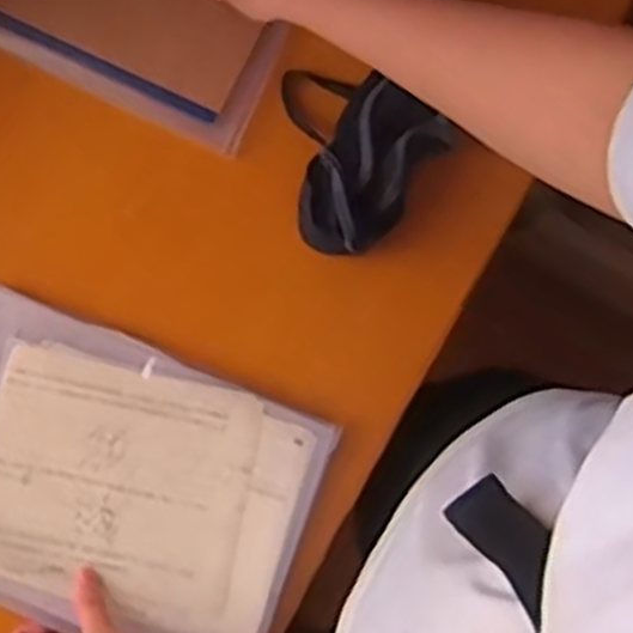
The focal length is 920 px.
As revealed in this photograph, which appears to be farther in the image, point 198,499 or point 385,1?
point 198,499

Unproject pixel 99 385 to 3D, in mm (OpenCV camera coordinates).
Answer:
(-150, 48, 628)

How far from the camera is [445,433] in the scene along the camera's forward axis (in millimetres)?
939

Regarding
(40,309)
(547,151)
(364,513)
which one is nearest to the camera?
(547,151)

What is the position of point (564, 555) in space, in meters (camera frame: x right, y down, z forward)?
(0.084, 0.082, 0.358)

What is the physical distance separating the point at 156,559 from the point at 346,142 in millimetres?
312

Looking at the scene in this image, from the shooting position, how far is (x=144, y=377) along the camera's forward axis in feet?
2.077

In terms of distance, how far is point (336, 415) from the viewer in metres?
0.690

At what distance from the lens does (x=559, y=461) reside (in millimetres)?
525

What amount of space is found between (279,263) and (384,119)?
13.1 centimetres

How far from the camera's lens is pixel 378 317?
0.687 m

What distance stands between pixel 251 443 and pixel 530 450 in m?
0.184

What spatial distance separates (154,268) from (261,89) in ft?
0.506

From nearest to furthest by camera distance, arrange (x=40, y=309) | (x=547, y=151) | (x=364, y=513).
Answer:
(x=547, y=151) → (x=40, y=309) → (x=364, y=513)

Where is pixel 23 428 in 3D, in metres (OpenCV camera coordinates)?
(-0.201, 0.077, 0.621)

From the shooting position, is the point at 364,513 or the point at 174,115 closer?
the point at 174,115

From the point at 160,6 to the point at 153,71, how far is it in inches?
1.96

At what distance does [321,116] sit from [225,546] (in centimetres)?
31.0

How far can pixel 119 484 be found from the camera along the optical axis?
2.065 feet

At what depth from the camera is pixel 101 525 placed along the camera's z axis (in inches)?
24.65

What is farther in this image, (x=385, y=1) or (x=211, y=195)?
(x=211, y=195)

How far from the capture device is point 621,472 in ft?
1.149

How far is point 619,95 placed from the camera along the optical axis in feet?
1.424
